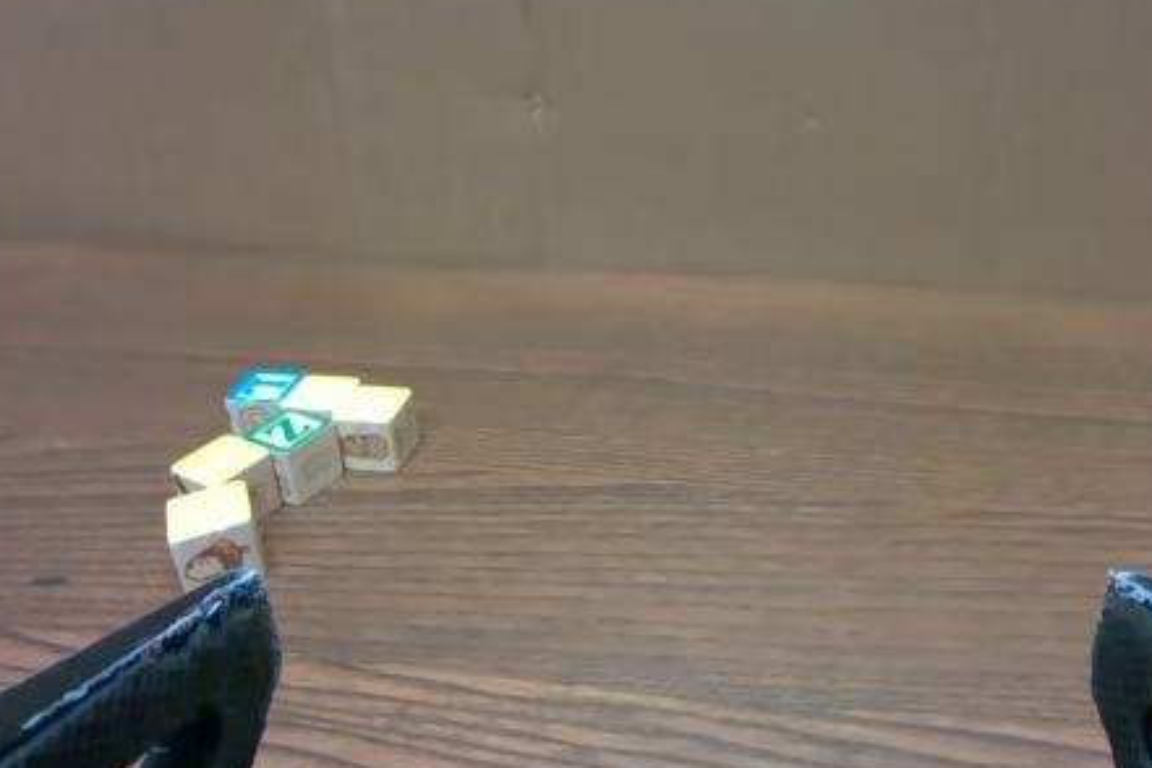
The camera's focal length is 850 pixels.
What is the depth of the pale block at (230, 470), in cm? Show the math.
Actual size ≈ 4.2 cm
Opposite edges: (185, 455), (279, 488)
Size in pixels = √((279 − 185)² + (488 − 455)²) = 100 px
Depth = focal length × actual size ÷ size in pixels = 850 × 4.2 ÷ 100 = 35.7 cm
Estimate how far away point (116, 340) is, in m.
0.535
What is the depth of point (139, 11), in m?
0.607
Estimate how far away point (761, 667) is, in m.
0.310
